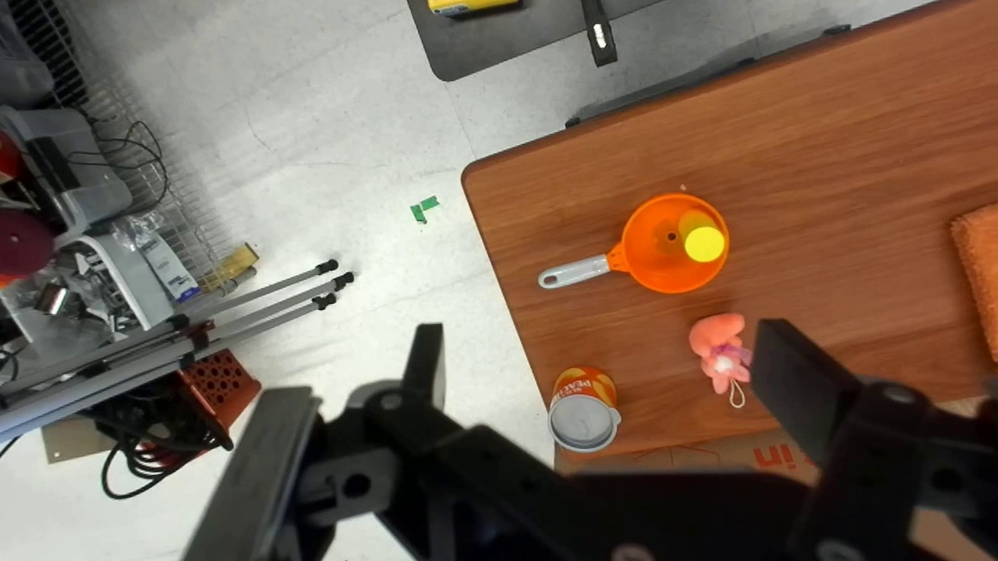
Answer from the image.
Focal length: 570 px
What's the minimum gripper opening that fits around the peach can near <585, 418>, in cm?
6.7 centimetres

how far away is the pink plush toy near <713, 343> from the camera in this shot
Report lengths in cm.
53.8 centimetres

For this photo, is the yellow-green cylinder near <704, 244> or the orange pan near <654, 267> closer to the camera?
the yellow-green cylinder

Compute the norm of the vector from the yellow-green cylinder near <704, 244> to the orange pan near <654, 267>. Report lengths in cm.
8.8 centimetres

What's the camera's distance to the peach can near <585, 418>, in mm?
562 millimetres

